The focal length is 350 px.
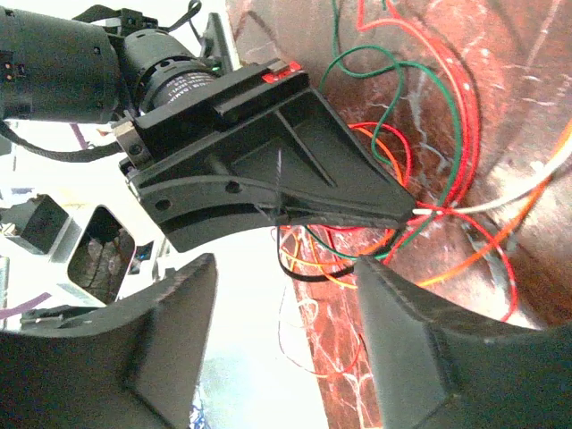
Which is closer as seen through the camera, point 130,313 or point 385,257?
point 130,313

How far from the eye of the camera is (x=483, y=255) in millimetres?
143

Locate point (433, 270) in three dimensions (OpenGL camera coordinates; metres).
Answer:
(0.069, -0.025, -0.166)

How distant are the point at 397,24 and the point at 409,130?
56 millimetres

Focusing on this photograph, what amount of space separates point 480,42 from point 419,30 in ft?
0.116

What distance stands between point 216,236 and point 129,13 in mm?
176

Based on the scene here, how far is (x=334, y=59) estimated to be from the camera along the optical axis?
0.752ft

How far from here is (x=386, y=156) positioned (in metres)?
0.191

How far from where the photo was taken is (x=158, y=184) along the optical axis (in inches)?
5.88

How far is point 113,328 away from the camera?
0.222ft

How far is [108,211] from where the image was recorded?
17.7 centimetres

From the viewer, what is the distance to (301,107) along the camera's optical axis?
172 millimetres

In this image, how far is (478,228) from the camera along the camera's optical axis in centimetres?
14.5

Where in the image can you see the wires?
(461, 134)

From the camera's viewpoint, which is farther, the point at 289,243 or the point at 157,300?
the point at 289,243

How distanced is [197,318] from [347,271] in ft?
0.412

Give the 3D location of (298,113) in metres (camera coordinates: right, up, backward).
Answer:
(0.005, 0.051, -0.173)
